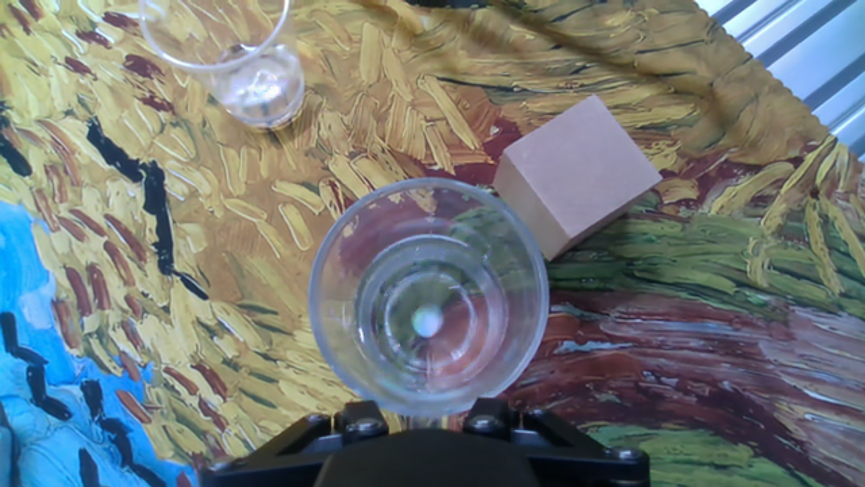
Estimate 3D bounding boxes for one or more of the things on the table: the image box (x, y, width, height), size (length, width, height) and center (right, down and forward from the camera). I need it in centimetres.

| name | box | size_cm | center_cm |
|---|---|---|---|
| wooden block | [493, 96, 168, 164] | [6.3, 6.0, 5.9] | [7.6, -3.1, 34.2] |

